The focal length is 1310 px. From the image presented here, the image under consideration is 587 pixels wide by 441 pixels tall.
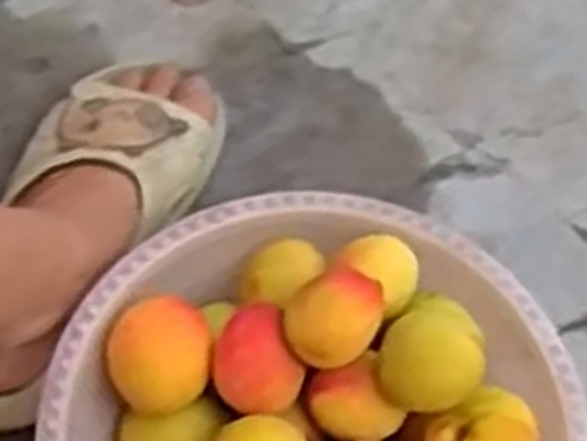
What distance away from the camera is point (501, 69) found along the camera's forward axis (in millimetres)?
881

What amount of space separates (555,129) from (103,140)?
30.2 centimetres

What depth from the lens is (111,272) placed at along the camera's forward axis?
0.685 metres

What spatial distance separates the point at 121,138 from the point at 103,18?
155 millimetres

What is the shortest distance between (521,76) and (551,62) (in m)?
0.026

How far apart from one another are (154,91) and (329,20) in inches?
5.77

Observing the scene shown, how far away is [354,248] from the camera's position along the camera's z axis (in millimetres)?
706

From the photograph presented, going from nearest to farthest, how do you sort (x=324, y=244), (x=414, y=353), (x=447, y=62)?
(x=414, y=353) < (x=324, y=244) < (x=447, y=62)

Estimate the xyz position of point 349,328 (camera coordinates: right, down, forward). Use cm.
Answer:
(2.8, 5.3, 65.1)

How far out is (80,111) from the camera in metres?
0.768

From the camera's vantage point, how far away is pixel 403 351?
2.112ft

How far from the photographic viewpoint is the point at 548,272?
81.0 cm

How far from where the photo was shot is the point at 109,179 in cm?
72.0

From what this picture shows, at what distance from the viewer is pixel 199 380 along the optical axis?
0.675m

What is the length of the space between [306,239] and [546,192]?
0.200 metres

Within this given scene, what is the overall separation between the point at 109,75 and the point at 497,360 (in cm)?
29.3

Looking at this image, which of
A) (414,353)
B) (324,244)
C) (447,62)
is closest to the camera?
(414,353)

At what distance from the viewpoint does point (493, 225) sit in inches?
32.37

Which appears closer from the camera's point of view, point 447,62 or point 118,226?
point 118,226

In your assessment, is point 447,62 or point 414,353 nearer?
point 414,353

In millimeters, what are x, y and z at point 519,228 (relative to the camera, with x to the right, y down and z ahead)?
(141, 5, 824)

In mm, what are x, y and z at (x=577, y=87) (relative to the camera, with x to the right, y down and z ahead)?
(189, -88, 879)
